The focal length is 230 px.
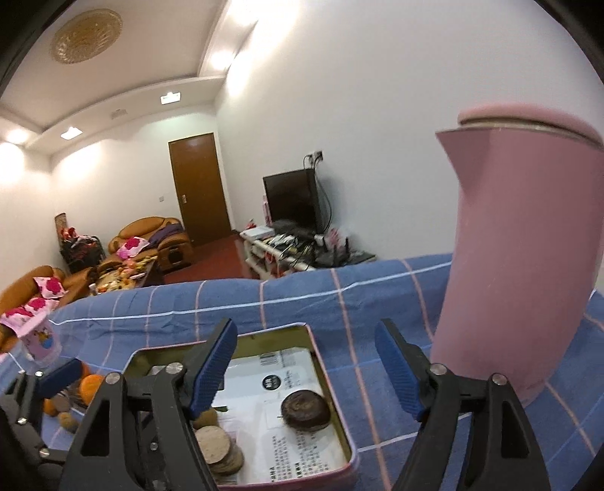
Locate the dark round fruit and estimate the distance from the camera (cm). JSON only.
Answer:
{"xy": [304, 409], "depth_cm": 14.7}

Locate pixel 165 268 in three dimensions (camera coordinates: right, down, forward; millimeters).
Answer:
(-1947, 115, 2831)

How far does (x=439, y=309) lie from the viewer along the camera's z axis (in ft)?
0.755

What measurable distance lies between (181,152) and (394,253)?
4081mm

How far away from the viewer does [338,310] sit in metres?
0.247

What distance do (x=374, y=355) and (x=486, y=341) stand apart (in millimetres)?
123

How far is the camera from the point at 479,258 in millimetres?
115

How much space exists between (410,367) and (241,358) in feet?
0.648

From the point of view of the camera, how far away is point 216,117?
3.655 metres

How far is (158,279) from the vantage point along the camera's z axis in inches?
81.03

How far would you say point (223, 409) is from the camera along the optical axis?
17.5cm

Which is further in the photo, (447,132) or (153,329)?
(153,329)

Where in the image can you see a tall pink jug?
(521, 264)

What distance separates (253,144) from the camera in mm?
2468

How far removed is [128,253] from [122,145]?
215.1 centimetres

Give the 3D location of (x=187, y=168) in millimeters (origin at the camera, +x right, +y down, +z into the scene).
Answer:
(-2164, -1681, 3637)

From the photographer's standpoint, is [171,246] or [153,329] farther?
[171,246]

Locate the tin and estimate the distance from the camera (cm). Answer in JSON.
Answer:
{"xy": [298, 365], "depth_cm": 22.0}

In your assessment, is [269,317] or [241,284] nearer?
[269,317]

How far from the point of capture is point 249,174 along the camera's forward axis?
2819 mm
